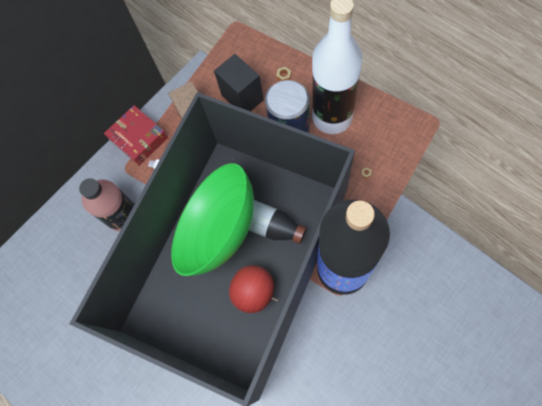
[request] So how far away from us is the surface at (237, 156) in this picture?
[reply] That's 925 mm.
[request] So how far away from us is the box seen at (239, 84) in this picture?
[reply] The box seen at (239, 84) sits about 878 mm away.
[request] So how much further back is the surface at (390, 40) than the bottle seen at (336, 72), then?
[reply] Roughly 1054 mm farther from the camera.
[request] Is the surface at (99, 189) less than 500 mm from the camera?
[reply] no
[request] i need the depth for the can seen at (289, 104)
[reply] About 831 mm.
